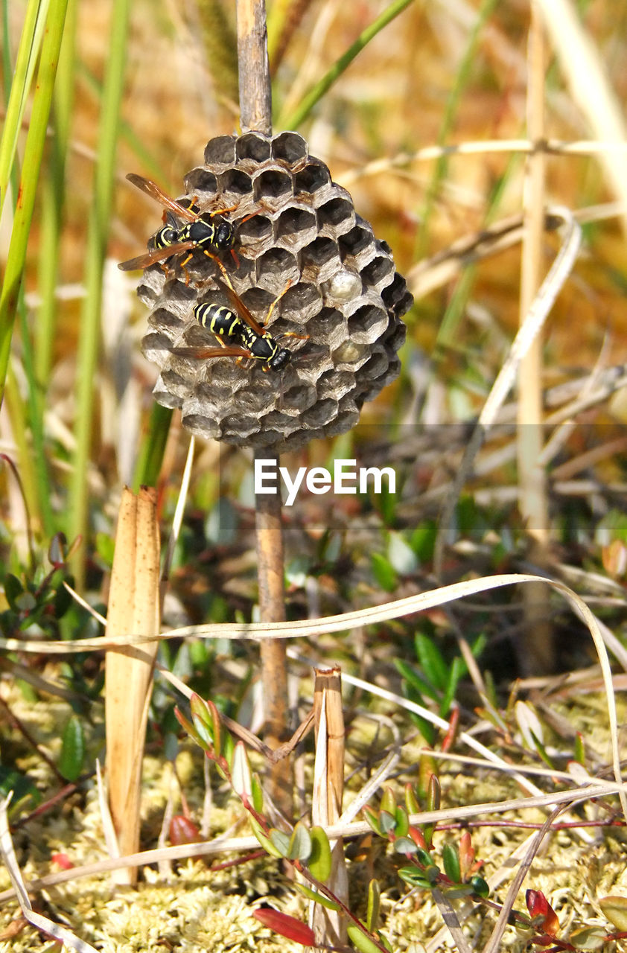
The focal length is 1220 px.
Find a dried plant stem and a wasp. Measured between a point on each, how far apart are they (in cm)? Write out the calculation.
Dried plant stem: at (130, 663), depth ≈ 24.3 cm
Wasp: at (185, 234), depth ≈ 21.0 cm
Gap in the image plane ≈ 8.0 cm
Depth gap = 24.3 − 21.0 = 3.3 cm
Distance = √(gap in the image plane² + depth gap²) = √(8.0² + 3.3²) = 8.7 cm
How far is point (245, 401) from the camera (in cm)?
21.9
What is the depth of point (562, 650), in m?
0.323
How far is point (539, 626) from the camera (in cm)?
31.0
